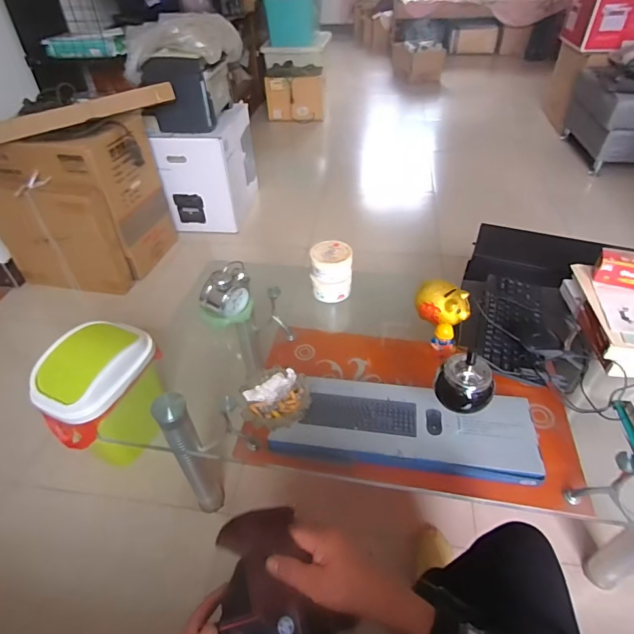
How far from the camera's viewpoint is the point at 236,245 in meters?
2.155

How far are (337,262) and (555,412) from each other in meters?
0.615

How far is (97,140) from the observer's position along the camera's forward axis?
5.087ft

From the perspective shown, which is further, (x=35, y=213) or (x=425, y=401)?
(x=35, y=213)

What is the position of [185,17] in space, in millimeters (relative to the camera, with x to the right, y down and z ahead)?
(-534, -1218, 1670)

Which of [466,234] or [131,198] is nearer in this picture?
[131,198]

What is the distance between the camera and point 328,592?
40.3 centimetres

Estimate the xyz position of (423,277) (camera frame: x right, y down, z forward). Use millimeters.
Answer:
(504, -187, 1934)

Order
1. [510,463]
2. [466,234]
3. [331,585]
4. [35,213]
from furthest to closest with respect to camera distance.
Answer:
[466,234], [35,213], [510,463], [331,585]

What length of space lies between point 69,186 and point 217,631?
1.680 meters

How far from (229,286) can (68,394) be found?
0.509m

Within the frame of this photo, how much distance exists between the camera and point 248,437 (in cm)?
93.1

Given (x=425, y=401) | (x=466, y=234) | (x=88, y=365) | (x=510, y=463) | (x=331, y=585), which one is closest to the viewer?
(x=331, y=585)

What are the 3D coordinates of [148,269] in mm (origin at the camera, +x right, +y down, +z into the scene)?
(-821, -230, 1993)

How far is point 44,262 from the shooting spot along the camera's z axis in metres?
1.844

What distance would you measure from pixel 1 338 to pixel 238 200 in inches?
52.30

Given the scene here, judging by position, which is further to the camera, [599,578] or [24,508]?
[24,508]

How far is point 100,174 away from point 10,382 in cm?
100.5

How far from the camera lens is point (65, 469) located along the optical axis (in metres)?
1.307

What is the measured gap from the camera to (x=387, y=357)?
1.075 meters

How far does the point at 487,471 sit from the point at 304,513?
0.490 m

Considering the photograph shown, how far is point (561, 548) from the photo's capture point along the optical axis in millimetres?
1057

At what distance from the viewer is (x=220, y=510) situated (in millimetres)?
1157
